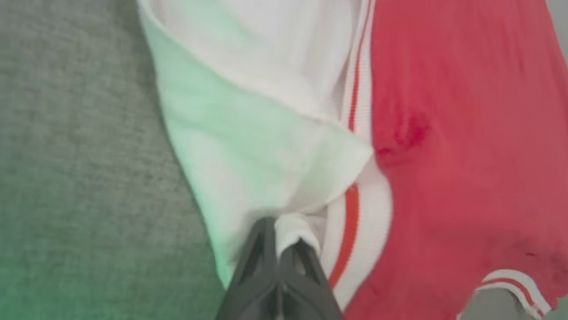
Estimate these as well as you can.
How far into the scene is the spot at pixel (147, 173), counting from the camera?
About 9.9 centimetres
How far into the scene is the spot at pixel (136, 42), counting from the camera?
About 10.0 centimetres
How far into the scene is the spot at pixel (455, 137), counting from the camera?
About 18.0 centimetres
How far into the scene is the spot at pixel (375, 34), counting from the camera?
About 15.1 centimetres
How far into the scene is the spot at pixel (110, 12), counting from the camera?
About 9.6 centimetres
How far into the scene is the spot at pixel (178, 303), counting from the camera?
About 10.2 centimetres
